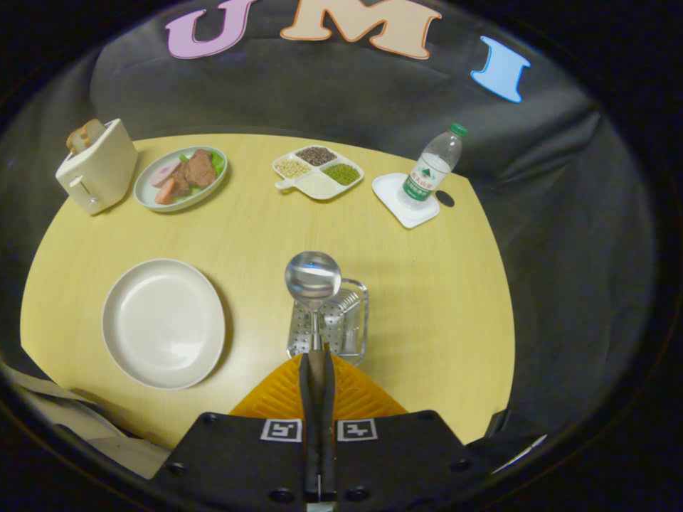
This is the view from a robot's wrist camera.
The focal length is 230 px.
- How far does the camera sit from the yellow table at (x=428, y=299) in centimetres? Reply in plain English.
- Roughly 38.9cm.
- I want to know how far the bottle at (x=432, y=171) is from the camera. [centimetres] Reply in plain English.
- 37.2cm from the camera.
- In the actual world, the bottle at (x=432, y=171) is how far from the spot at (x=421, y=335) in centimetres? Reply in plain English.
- Around 32.6cm, point to point.
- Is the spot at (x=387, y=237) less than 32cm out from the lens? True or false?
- False.
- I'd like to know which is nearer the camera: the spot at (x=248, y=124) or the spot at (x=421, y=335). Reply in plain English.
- It's the spot at (x=421, y=335).
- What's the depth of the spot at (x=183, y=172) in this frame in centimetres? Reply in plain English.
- I'd estimate 37.4cm.
